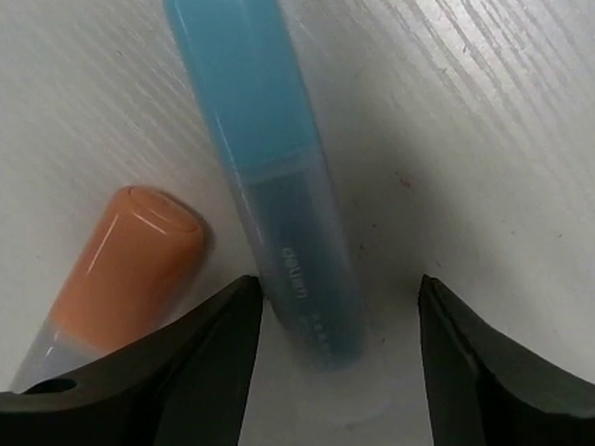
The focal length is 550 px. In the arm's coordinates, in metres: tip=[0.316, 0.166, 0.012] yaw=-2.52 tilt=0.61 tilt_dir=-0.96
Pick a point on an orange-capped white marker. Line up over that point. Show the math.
Orange-capped white marker: at (143, 250)
Going straight down, the gripper lands at: (338, 291)
Offset right in the image ≈ -0.048 m
Offset up in the image ≈ 0.016 m
Image right, in the arm's axes = (cos(yaw), sin(yaw)) = (cos(-2.52), sin(-2.52)) = (-0.813, -0.582)
Image up, in the arm's axes = (-sin(yaw), cos(yaw)) = (0.582, -0.813)
Move = offset right * image right + offset up * image up = -0.048 * (-0.813, -0.582) + 0.016 * (0.582, -0.813) = (0.048, 0.015) m
Target = tip + move = (0.316, 0.166) + (0.048, 0.015) = (0.364, 0.181) m
Length of the move = sqrt(0.048^2 + 0.015^2) = 0.050 m
Lined up already (within 0.02 m)? 0.050 >= 0.02, so no
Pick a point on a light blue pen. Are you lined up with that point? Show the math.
Light blue pen: at (224, 13)
Going straight down, the gripper lands at: (338, 291)
Offset right in the image ≈ -0.023 m
Offset up in the image ≈ 0.069 m
Image right, in the arm's axes = (cos(yaw), sin(yaw)) = (cos(-2.52), sin(-2.52)) = (-0.813, -0.582)
Image up, in the arm's axes = (-sin(yaw), cos(yaw)) = (0.582, -0.813)
Move = offset right * image right + offset up * image up = -0.023 * (-0.813, -0.582) + 0.069 * (0.582, -0.813) = (0.059, -0.043) m
Target = tip + move = (0.316, 0.166) + (0.059, -0.043) = (0.375, 0.123) m
Length of the move = sqrt(0.059^2 + (-0.043)^2) = 0.073 m
Lined up (within 0.02 m)? 0.073 >= 0.02, so no
